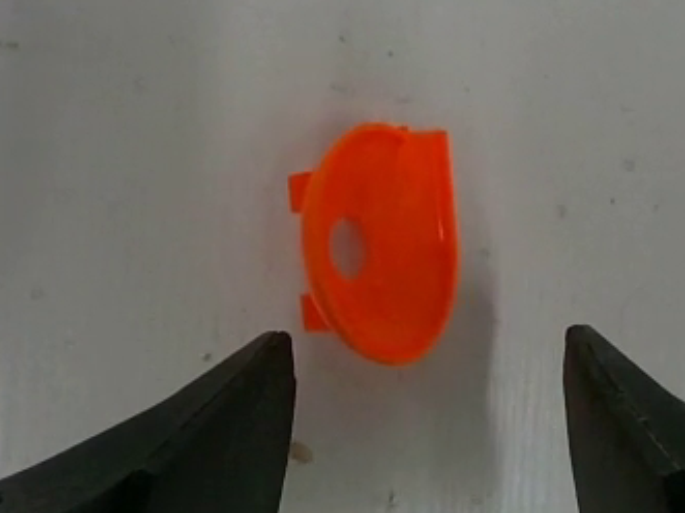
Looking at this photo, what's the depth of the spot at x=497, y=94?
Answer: About 18.2 centimeters from the camera.
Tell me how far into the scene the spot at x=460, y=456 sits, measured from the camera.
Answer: 18.1 centimeters from the camera.
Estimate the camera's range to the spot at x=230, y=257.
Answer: I'd say 17.7 centimeters.
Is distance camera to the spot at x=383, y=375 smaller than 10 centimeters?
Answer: no
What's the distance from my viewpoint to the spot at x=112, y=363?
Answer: It's about 17.5 centimeters away.
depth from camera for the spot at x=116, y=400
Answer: It's 17.5 centimeters away.
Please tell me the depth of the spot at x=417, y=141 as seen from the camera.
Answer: Roughly 17.5 centimeters from the viewpoint.
